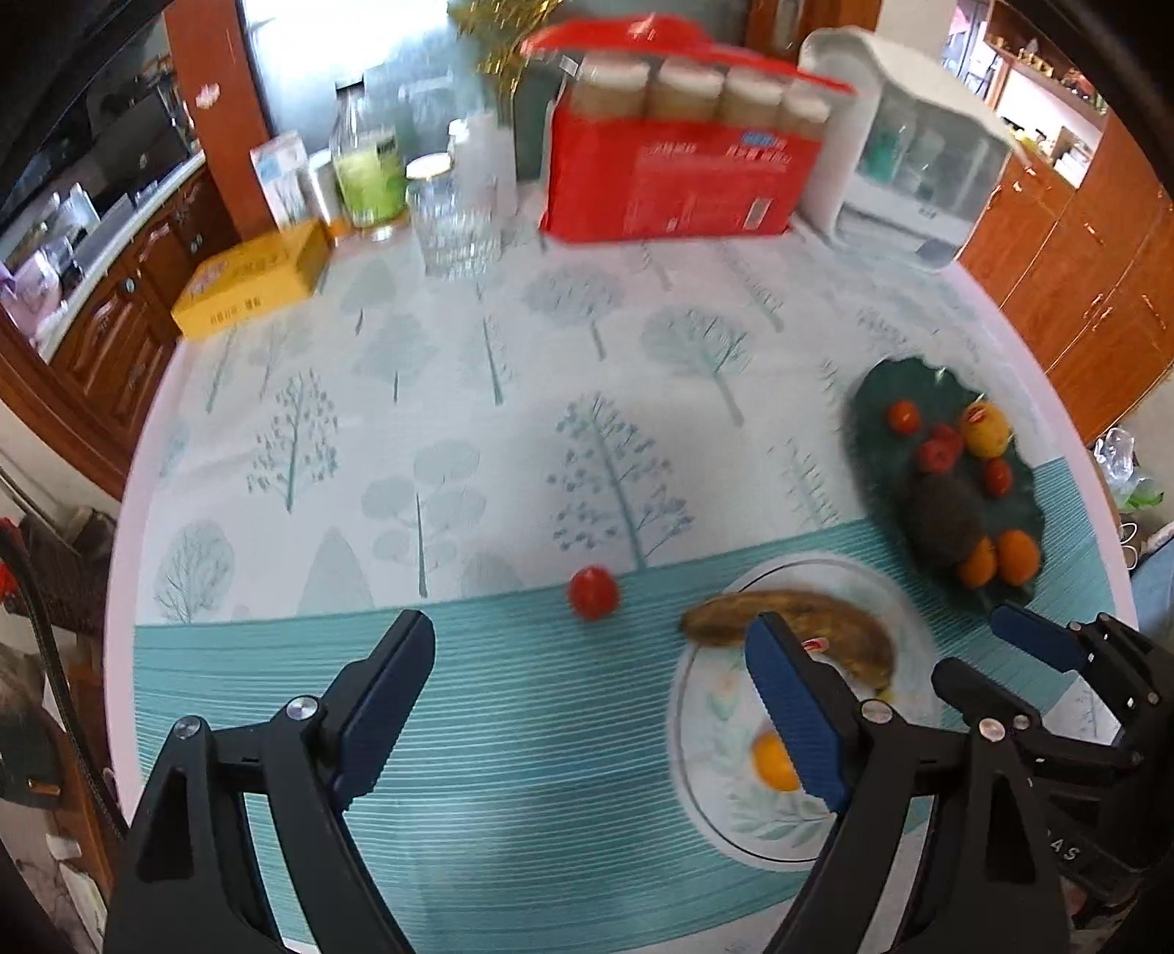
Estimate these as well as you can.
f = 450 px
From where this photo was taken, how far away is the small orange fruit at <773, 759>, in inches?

7.4 in

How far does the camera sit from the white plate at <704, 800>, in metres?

0.200 m

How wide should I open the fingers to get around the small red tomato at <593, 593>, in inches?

1.1 in

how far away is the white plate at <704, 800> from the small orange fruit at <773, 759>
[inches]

1.8 in

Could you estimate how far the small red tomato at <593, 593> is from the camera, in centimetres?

22.9 cm

